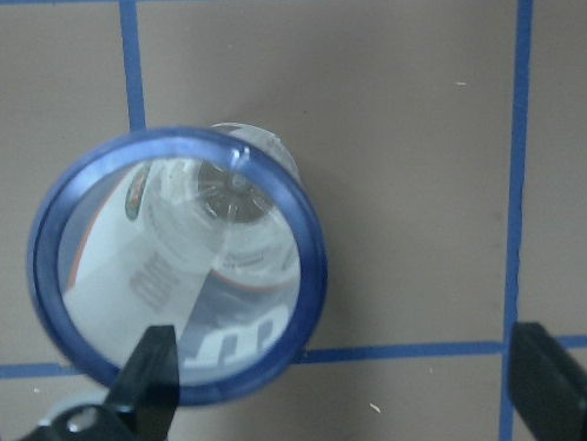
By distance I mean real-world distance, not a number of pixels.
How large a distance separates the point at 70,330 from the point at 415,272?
10.29 inches

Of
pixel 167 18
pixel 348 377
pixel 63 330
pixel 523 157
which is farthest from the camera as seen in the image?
pixel 348 377

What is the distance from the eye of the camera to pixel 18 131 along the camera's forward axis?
34.1cm

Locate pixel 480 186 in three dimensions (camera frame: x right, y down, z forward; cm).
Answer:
(12.1, -2.2, 35.5)

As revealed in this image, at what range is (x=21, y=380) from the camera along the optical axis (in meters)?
0.372

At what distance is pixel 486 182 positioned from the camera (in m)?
0.354

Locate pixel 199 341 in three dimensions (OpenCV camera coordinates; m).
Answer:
(-0.029, 0.037, 0.171)

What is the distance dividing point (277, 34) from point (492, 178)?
164 mm

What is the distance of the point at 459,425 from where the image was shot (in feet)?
1.269

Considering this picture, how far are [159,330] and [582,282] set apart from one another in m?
0.323

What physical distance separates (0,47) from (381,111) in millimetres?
235

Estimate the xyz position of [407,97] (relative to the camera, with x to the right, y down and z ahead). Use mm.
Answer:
(71, -77, 343)

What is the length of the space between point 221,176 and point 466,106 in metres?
0.161

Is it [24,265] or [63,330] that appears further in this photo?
[24,265]

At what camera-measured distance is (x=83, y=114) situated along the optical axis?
340 millimetres

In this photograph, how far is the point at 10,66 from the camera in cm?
33.3

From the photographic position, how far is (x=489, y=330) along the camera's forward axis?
37.4 centimetres

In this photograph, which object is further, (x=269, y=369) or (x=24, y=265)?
(x=24, y=265)

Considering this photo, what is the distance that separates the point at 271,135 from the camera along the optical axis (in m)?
0.345

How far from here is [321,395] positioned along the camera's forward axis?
0.380m

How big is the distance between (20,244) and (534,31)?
35.1cm

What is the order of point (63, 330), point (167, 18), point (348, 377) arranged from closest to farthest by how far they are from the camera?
point (63, 330) → point (167, 18) → point (348, 377)

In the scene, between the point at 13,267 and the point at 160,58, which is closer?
the point at 160,58
